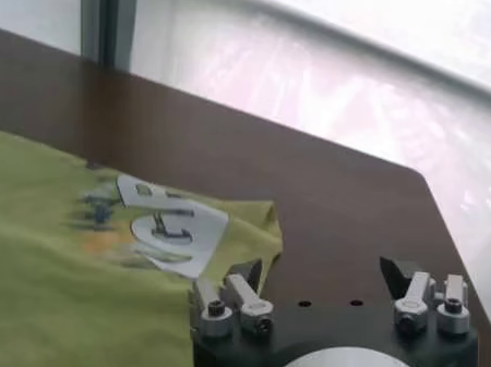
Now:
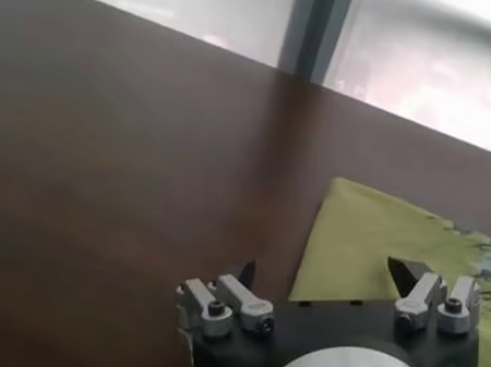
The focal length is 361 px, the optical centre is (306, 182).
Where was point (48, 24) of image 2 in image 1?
out of view
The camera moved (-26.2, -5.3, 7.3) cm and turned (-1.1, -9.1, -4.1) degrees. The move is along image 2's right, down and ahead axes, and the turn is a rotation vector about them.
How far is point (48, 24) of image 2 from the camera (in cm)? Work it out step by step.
In image 1: out of view, so can't triangulate
Depth ≈ 39.0 cm
